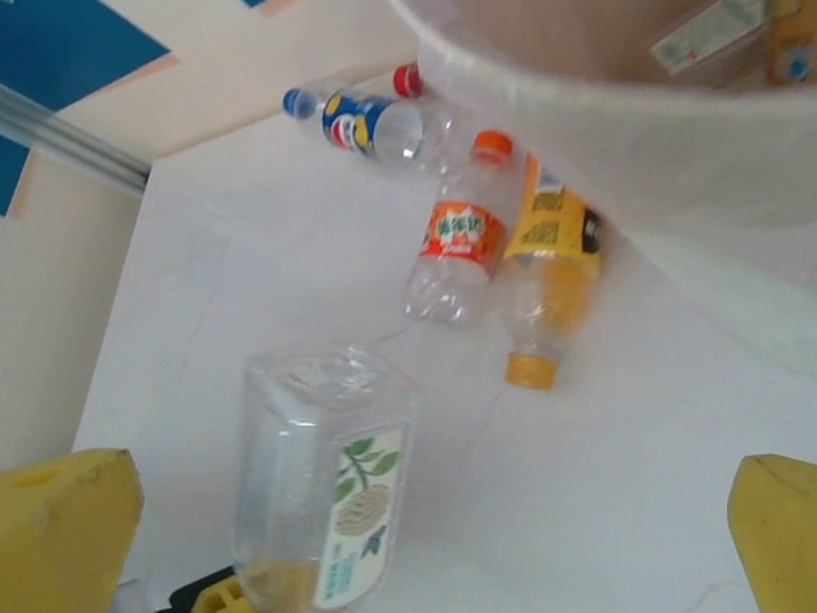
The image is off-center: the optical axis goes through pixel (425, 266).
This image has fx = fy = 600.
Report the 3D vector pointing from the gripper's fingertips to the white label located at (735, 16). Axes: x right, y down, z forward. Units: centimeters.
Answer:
(14.7, -15.4, 19.0)
